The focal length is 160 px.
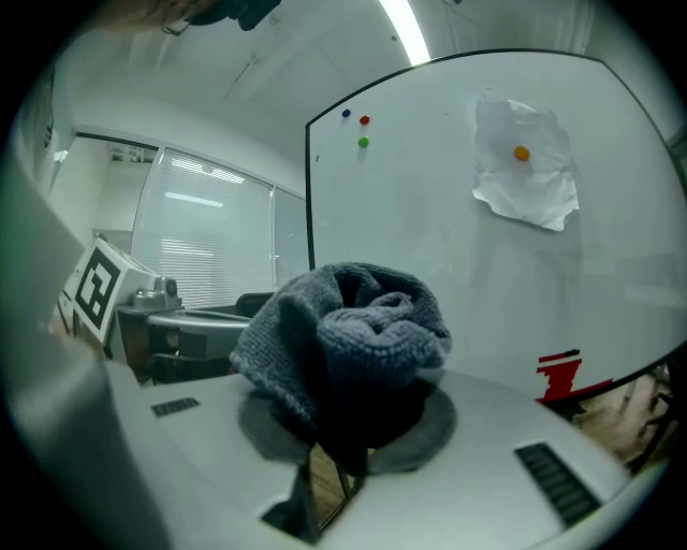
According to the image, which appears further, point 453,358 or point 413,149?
point 413,149

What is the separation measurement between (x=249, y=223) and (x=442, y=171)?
1.763 meters

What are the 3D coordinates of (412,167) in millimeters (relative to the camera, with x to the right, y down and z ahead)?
(134, -227, 289)

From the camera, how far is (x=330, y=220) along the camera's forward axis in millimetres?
406

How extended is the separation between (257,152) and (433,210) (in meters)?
2.245

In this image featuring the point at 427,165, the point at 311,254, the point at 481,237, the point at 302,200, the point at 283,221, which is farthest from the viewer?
the point at 302,200

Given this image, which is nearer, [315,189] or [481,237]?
[481,237]

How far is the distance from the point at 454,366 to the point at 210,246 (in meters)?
1.734

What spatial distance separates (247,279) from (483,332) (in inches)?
68.05

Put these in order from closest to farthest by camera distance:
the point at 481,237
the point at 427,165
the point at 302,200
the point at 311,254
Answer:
the point at 481,237
the point at 427,165
the point at 311,254
the point at 302,200

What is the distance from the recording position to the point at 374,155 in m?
0.337

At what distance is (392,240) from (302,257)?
1902mm

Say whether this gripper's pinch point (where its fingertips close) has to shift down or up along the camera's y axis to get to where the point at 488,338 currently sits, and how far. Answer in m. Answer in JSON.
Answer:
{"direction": "down", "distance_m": 0.056}

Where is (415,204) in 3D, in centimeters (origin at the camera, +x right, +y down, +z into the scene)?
(13.2, -13.8, 28.9)

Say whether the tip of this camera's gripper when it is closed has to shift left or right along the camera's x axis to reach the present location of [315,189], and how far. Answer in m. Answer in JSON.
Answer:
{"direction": "left", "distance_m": 0.092}

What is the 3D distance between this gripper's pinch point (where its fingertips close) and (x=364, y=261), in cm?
26.1

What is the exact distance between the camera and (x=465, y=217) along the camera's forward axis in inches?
9.48

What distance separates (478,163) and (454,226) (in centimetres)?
13.7

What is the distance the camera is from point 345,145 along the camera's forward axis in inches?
15.14

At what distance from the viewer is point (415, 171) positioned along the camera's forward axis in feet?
0.940

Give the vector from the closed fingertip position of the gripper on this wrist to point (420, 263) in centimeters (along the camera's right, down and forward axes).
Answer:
(14.0, -7.5, 18.0)

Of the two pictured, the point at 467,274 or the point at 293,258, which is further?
the point at 293,258

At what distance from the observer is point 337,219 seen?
1.289 feet

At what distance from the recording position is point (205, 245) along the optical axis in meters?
1.124

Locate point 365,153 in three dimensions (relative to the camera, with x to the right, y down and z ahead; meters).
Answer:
(0.043, -0.308, 0.350)

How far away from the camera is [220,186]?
1.220 metres

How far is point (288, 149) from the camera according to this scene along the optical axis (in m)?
1.913
